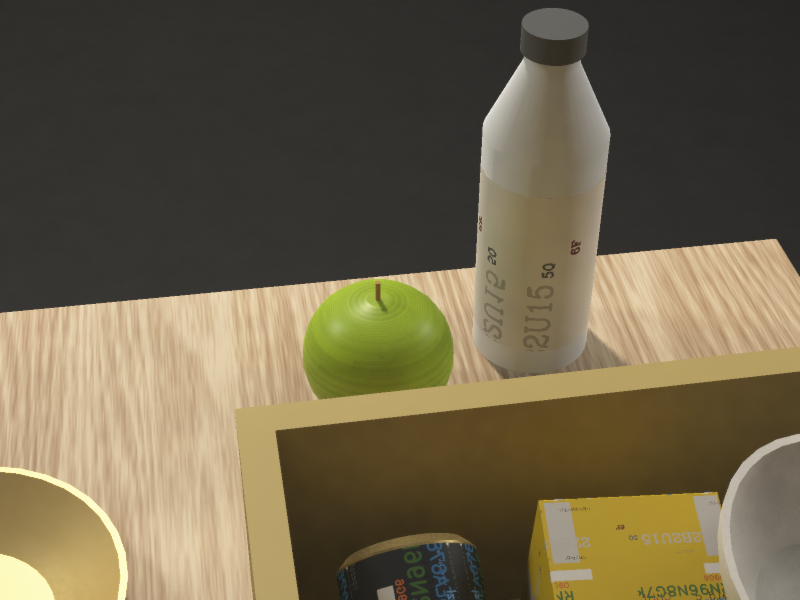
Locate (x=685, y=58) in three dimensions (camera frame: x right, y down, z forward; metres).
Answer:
(0.449, -0.380, 2.214)

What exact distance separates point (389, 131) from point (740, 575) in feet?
5.258

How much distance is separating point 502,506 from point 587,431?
0.161 ft

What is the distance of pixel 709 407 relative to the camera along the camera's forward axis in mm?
552

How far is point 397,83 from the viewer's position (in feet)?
7.053

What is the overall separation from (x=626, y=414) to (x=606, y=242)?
1.311 meters

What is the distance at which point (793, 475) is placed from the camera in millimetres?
505

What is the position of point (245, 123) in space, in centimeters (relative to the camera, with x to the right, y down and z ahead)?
(-22.6, -25.8, 205.9)

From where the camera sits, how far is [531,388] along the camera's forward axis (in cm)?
53.9

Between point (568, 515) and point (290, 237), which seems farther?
point (290, 237)

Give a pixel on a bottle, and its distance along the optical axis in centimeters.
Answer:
(540,202), 65.7 centimeters

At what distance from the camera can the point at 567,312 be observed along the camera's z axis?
2.308ft

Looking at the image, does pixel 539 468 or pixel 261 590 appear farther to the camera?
pixel 539 468

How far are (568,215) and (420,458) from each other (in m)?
0.173

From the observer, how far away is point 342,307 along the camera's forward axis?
0.663 metres

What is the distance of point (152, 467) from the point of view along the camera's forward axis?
671mm

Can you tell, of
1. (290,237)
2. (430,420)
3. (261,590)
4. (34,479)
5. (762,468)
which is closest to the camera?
(261,590)

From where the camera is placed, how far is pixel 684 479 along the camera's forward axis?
1.891 ft
